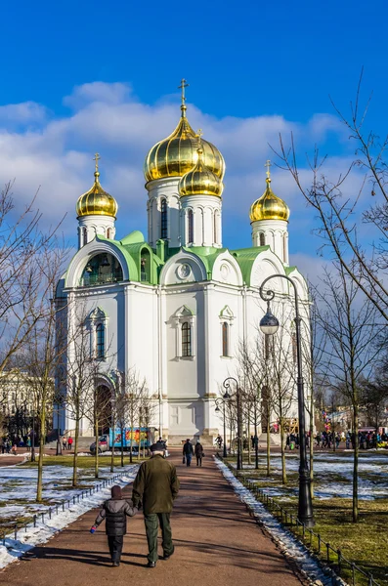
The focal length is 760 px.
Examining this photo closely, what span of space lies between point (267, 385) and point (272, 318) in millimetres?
14148

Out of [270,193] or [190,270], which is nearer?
[190,270]

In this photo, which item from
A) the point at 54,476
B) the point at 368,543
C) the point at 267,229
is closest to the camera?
the point at 368,543

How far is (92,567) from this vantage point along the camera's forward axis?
9.71 metres

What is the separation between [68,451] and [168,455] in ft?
36.9

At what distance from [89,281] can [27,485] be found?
34.6 metres

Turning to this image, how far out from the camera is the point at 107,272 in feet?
182

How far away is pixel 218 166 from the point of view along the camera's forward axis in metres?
59.8

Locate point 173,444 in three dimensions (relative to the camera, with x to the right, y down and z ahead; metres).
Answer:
(-1.40, 10.34, 51.50)

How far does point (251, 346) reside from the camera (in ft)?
180

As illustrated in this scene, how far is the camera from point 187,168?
194 ft

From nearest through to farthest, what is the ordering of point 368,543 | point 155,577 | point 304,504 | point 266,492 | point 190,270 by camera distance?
point 155,577 < point 368,543 < point 304,504 < point 266,492 < point 190,270

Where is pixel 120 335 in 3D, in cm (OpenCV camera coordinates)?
(-508, 295, 5247)

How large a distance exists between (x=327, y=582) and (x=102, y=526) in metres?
5.83

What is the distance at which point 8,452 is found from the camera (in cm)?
5134

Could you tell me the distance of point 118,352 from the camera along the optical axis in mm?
52156

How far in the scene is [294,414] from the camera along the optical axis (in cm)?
5825

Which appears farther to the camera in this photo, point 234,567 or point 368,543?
point 368,543

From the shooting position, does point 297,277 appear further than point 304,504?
Yes

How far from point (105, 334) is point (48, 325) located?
34.2 m

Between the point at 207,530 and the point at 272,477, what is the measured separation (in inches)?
489

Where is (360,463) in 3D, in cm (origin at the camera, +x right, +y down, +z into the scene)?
(709, 728, 3231)

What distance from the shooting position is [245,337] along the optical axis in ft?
181
